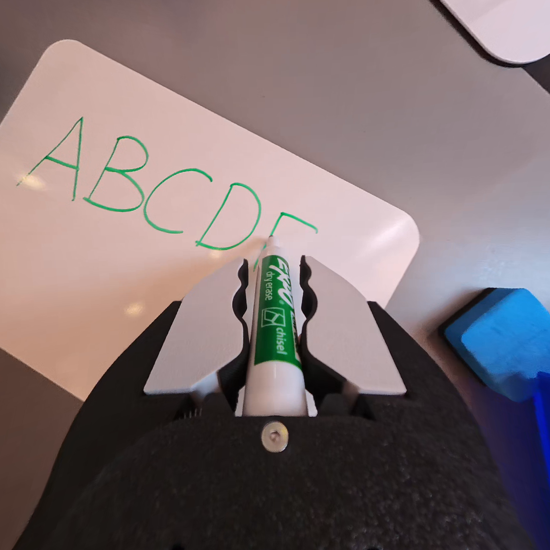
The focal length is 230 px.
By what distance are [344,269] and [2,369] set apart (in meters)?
0.26

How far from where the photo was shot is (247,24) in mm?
176

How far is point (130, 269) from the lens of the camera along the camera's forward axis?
17.0cm

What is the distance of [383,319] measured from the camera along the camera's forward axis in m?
0.09

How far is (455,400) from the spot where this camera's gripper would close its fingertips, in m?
0.10

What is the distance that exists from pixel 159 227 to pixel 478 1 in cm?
27.8

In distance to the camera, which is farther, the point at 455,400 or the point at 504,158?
the point at 504,158

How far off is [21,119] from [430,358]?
309mm

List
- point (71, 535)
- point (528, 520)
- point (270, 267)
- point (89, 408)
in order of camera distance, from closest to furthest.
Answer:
point (71, 535)
point (89, 408)
point (270, 267)
point (528, 520)

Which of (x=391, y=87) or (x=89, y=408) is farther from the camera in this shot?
(x=391, y=87)

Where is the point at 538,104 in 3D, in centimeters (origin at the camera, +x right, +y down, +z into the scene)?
(18.4, -11.9, 16.1)

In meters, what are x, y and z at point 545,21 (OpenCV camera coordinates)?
(0.187, -0.176, 0.160)

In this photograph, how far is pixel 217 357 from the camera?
0.07 meters

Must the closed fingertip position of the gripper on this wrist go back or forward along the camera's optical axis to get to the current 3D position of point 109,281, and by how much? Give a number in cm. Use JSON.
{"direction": "forward", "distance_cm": 2.6}

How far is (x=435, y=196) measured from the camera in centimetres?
16.2

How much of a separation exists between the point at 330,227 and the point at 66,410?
0.23 metres

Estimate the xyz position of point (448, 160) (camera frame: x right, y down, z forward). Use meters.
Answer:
(0.122, -0.081, 0.162)

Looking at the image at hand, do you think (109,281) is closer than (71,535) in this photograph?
No

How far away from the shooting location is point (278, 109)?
6.75 inches

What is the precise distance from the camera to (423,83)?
0.17 metres

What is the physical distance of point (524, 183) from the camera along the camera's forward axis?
0.16 meters

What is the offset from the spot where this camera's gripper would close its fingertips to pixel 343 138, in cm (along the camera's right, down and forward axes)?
(5.0, -9.1, 2.3)

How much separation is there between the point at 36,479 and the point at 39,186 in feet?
0.71

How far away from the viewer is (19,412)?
6.65 inches

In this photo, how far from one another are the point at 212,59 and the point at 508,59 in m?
0.21

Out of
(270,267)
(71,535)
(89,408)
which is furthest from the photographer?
(270,267)

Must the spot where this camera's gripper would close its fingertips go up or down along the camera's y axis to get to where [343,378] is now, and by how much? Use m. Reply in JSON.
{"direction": "down", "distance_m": 0.037}
